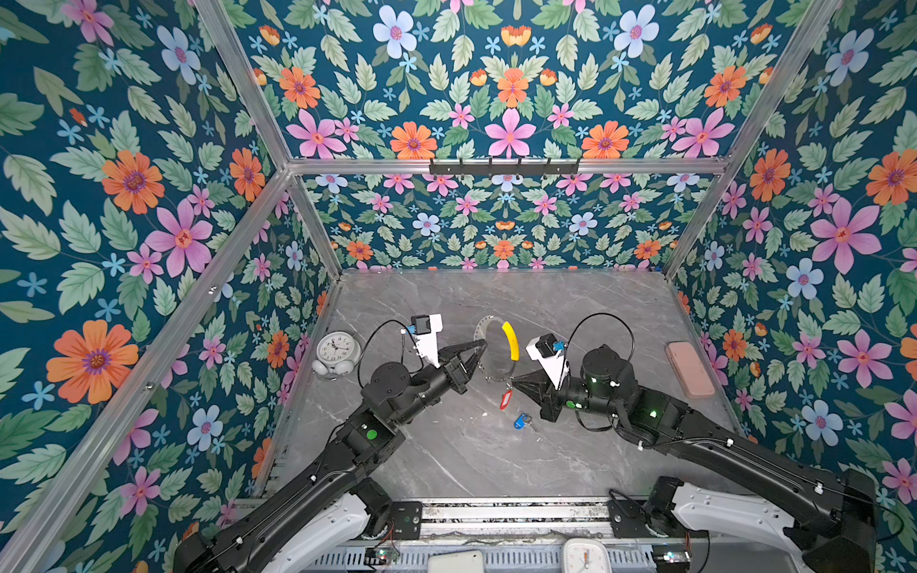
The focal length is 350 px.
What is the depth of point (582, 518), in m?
0.77
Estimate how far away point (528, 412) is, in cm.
90.9
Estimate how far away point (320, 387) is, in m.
0.96
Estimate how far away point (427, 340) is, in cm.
59.3
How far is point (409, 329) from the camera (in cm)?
58.5
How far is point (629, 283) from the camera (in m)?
1.20
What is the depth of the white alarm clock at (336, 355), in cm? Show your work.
Actual size ≈ 13.4 cm
Opposite edges: (329, 378), (343, 332)
Size in the image = √((343 − 329)² + (378 − 332)²) = 48 px
Distance = focal length × actual size / size in the image = 350 × 13.4 / 48 = 97.7 cm
